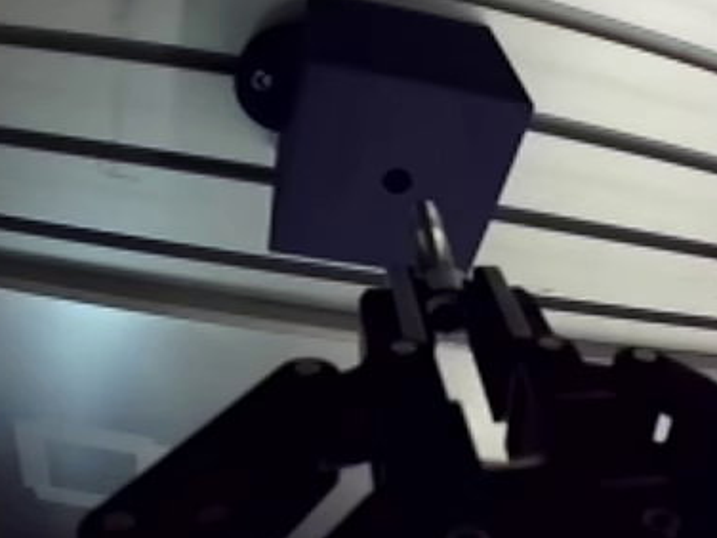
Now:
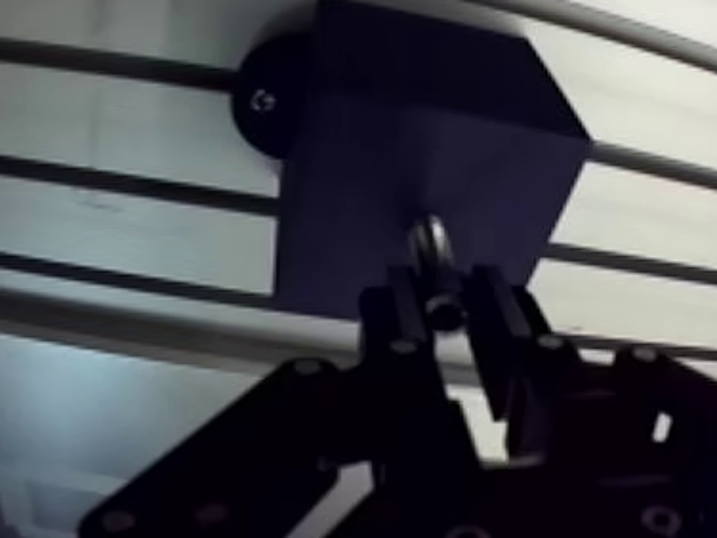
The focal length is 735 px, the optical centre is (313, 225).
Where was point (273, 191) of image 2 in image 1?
[270, 161]
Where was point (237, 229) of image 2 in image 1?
[238, 196]
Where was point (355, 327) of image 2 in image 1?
[346, 286]
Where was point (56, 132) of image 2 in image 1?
[83, 110]
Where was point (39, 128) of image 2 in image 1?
[68, 107]
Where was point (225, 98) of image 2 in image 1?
[230, 79]
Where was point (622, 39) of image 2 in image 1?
[576, 26]
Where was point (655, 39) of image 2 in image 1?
[605, 26]
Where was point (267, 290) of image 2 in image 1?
[265, 251]
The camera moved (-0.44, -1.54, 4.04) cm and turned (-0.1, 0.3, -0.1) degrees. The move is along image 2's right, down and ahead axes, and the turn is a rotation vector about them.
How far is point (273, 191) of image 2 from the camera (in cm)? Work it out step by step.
In image 1: (270, 161)
Lens distortion: small
Without the rotation = (270, 161) rotated by (0.1, -0.3, 0.1) degrees = (266, 160)
Disparity in y = 160 − 191 = -31 px
Pixels from centre = 160 − 225 = -65 px
Depth = (focal length × move down − pixels from centre × move ahead) / disparity = (735 × (-1.54) − (-65) × 4.04) / (-31) = (-1131.9 − (-262.6)) / (-31) = -869.3 / (-31) = 28.0 cm
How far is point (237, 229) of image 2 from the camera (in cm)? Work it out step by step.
In image 1: (238, 196)
Lens distortion: small
Without the rotation = (238, 196) rotated by (0.1, -0.3, 0.1) degrees = (234, 195)
Disparity in y = 195 − 229 = -34 px
Pixels from centre = 195 − 225 = -30 px
Depth = (focal length × move down − pixels from centre × move ahead) / disparity = (735 × (-1.54) − (-30) × 4.04) / (-34) = (-1131.9 − (-121.2)) / (-34) = -1010.7 / (-34) = 29.7 cm
